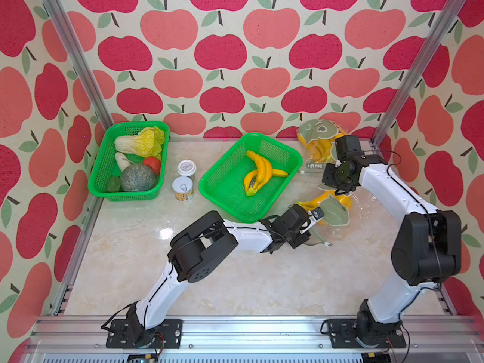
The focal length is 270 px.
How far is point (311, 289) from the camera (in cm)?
83.7
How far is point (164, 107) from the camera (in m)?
1.143
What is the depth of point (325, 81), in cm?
106.0
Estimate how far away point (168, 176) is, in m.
1.117
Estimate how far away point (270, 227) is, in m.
0.742
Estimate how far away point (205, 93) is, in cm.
109.7
